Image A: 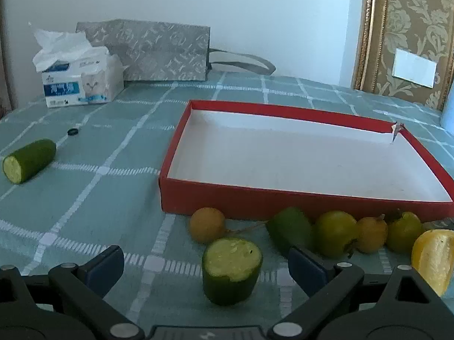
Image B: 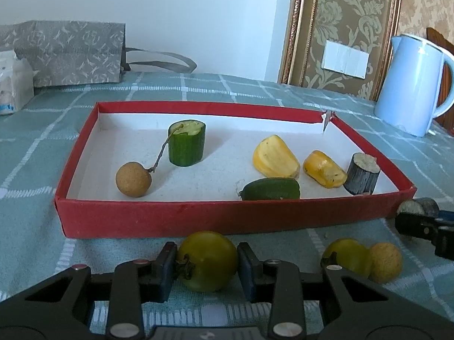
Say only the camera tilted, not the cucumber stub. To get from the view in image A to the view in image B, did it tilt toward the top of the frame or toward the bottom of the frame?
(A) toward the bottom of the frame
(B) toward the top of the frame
A
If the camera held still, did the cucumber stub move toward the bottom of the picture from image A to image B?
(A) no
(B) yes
A
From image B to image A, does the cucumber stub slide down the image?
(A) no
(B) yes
B
